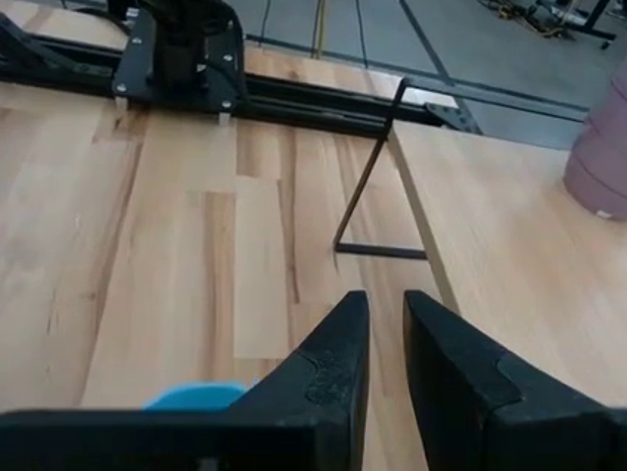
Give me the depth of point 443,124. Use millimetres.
625 millimetres.
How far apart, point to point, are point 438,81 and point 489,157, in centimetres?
258.8 centimetres.
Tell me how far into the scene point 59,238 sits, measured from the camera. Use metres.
0.387 metres.
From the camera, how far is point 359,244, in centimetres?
45.7 centimetres.
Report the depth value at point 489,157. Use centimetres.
34.4 centimetres.
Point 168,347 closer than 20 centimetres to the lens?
No.
